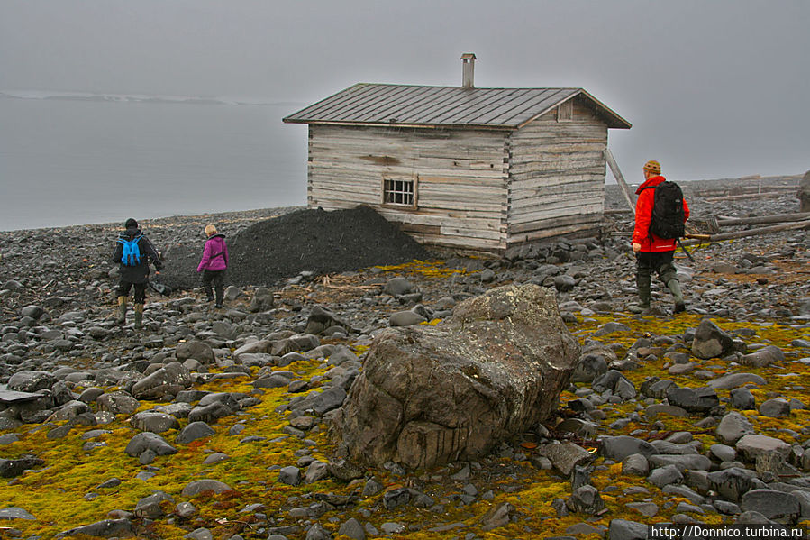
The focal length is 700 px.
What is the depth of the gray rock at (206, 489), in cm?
526.6
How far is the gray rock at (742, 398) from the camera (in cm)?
622.7
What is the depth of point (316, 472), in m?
5.387
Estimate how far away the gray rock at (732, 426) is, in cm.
567.6
